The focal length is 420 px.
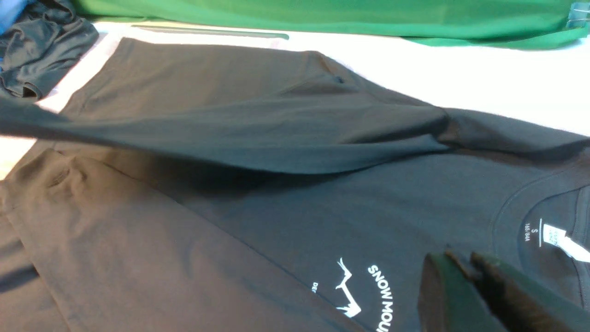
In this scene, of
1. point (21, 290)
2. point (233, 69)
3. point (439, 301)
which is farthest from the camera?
point (233, 69)

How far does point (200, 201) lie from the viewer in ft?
1.578

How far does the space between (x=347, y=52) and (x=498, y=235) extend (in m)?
0.337

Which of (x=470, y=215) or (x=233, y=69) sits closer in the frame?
(x=470, y=215)

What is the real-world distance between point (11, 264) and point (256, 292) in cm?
28.9

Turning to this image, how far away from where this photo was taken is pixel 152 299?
1.352 ft

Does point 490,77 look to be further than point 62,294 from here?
Yes

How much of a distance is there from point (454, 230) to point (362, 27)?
350 millimetres

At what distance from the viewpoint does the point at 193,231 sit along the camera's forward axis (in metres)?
0.455

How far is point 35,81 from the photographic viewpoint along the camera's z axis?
2.152 ft

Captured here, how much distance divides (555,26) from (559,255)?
0.320 meters

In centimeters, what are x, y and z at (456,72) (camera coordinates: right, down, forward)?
(19.8, -13.1, 54.4)

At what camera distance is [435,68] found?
557 mm

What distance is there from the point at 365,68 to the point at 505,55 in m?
0.181

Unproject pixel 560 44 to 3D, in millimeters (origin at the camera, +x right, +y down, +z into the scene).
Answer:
(332, -166, 542)

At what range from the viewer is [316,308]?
0.381m

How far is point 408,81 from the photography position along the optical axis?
0.548m

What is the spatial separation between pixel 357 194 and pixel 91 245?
29.8 cm

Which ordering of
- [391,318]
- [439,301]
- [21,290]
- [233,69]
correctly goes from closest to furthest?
[439,301], [391,318], [21,290], [233,69]

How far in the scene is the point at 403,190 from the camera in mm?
445

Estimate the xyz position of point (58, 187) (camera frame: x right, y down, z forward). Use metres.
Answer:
(-0.307, 0.018, 0.528)

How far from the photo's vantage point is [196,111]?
0.563 meters

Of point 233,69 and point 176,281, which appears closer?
point 176,281
